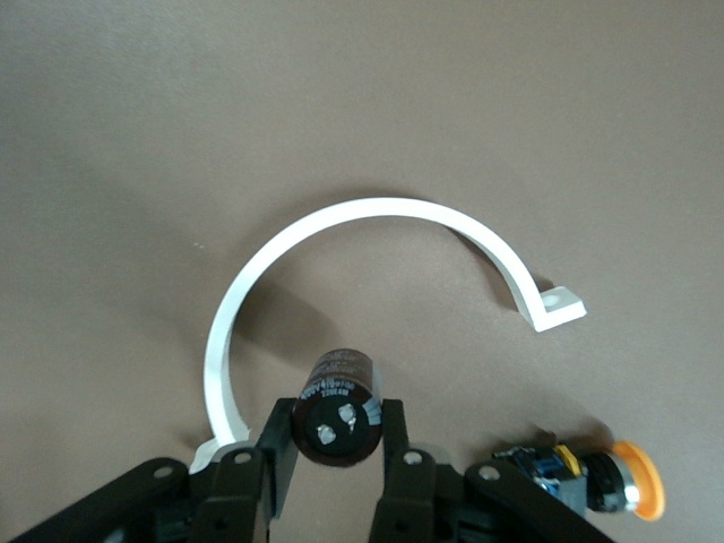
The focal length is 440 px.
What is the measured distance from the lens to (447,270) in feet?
0.696

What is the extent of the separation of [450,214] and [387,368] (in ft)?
0.274

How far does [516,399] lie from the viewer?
0.230 m

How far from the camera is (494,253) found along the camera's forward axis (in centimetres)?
19.0

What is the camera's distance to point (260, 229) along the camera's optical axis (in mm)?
198

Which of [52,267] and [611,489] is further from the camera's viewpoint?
[611,489]

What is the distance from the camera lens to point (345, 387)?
5.60 inches

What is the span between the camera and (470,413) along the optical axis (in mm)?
229

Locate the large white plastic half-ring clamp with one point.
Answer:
(376,208)

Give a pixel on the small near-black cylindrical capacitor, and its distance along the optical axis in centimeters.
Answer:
(338,410), 14.2 centimeters

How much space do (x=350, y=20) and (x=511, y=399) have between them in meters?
0.198

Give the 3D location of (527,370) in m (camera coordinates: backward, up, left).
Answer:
(-0.228, -0.049, -0.084)

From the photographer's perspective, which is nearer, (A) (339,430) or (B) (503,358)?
(A) (339,430)

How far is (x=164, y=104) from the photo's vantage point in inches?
7.26

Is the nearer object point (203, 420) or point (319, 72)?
point (319, 72)

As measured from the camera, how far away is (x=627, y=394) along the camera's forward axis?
0.776 feet

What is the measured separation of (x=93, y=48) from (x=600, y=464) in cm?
30.1

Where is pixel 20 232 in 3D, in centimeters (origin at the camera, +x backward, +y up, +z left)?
(-18.7, 1.9, 14.8)
